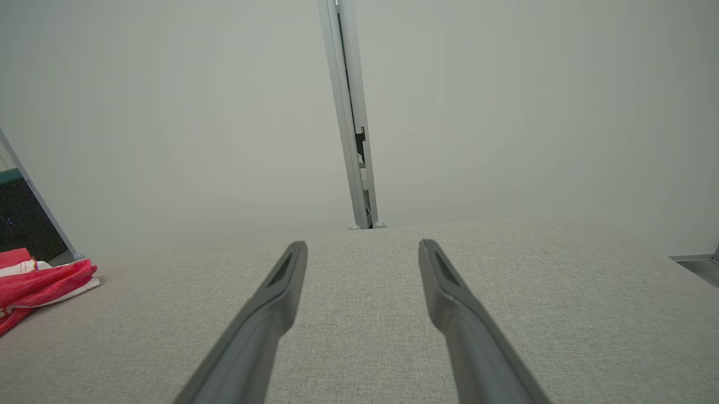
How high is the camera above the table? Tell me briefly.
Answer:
It's 20.4 cm up.
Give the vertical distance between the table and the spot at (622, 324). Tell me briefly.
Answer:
It's 0.0 cm up.
